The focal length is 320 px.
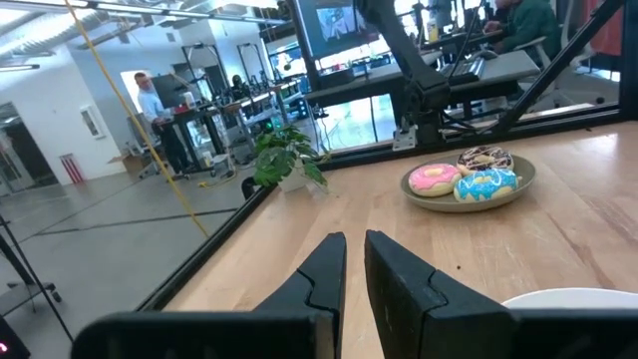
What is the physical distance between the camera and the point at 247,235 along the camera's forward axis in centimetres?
57.0

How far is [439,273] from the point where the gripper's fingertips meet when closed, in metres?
0.041

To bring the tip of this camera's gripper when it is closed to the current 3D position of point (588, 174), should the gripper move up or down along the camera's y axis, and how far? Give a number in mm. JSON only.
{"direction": "up", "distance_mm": 31}

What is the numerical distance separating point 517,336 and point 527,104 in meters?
0.751

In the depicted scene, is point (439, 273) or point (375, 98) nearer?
point (439, 273)

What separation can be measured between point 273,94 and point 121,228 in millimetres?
2444

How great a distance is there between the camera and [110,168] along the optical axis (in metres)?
5.009

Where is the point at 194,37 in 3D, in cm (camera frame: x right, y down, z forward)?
(-180.3, -206.7, 456.0)

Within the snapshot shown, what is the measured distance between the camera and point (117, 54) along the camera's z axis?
438.6cm

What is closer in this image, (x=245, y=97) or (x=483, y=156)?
(x=483, y=156)

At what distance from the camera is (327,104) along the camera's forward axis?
1.264 meters

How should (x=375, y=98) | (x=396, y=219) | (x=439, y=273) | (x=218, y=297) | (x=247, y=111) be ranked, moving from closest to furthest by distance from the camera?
1. (x=439, y=273)
2. (x=218, y=297)
3. (x=396, y=219)
4. (x=375, y=98)
5. (x=247, y=111)

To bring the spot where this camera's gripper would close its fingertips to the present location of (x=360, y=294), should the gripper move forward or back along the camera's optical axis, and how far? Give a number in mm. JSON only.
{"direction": "forward", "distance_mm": 238}

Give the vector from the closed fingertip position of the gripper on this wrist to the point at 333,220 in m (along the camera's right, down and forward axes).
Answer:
(0.009, 0.044, 0.421)

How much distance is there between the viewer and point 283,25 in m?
4.574

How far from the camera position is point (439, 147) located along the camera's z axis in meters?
0.693

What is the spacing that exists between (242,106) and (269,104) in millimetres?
365

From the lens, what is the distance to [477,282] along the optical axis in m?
0.317

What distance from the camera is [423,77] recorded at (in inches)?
26.39

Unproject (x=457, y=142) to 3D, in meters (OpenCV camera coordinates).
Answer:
(0.287, -0.086, 0.681)

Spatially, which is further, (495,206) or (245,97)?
(245,97)

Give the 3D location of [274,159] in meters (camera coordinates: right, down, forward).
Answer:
(-0.098, -0.049, 0.676)

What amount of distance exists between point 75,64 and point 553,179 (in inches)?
232.66

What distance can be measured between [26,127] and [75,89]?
3.003 feet

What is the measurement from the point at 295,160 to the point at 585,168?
0.490 meters

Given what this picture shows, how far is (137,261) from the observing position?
7.916ft

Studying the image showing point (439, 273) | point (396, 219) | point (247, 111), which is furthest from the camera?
point (247, 111)
